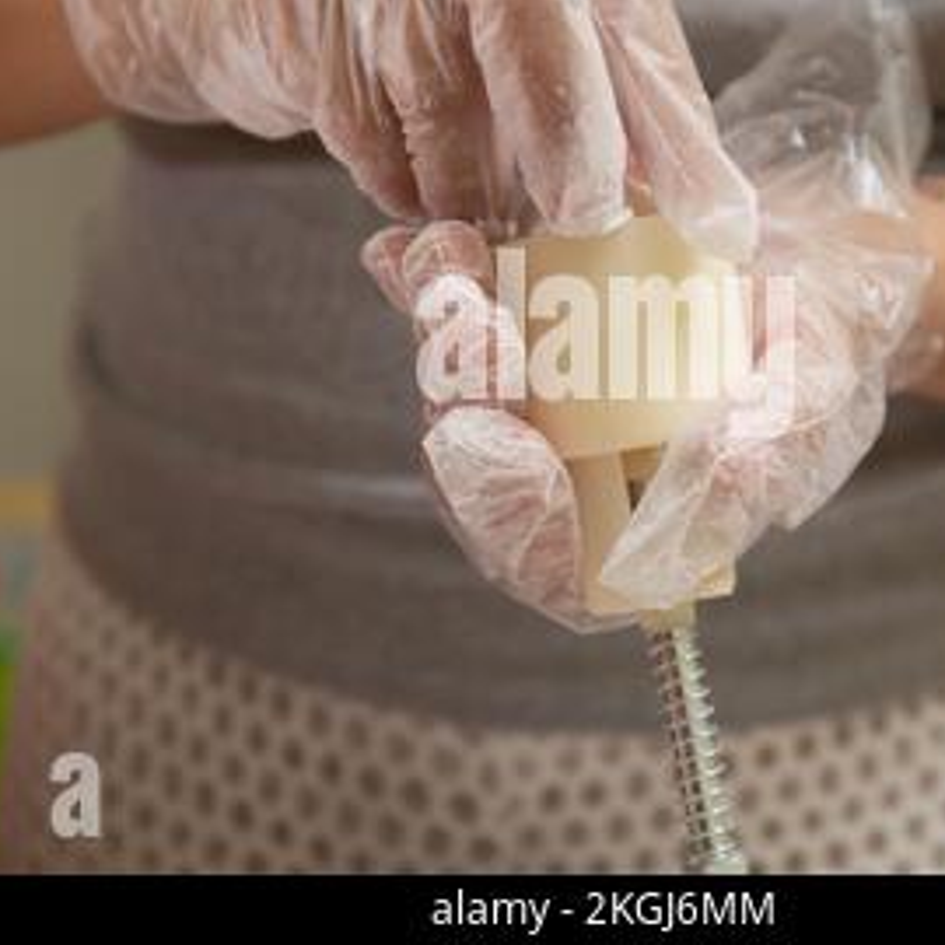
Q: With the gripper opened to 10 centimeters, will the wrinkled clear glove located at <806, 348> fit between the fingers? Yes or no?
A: no
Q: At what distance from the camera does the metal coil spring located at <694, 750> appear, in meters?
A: approximately 0.929 meters
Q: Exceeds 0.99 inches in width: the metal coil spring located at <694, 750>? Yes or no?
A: no
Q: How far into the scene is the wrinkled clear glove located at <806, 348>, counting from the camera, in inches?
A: approximately 37.9 inches
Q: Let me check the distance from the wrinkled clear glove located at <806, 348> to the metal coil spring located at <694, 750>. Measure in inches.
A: approximately 4.4 inches
